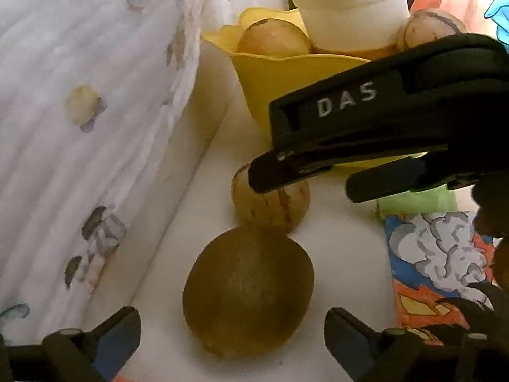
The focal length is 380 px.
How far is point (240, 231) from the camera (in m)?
0.170
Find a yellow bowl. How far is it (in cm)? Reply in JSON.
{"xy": [266, 79], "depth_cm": 22.2}
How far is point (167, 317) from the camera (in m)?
0.187
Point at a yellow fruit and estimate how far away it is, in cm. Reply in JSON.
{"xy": [249, 287], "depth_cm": 15.2}
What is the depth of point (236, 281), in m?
0.153
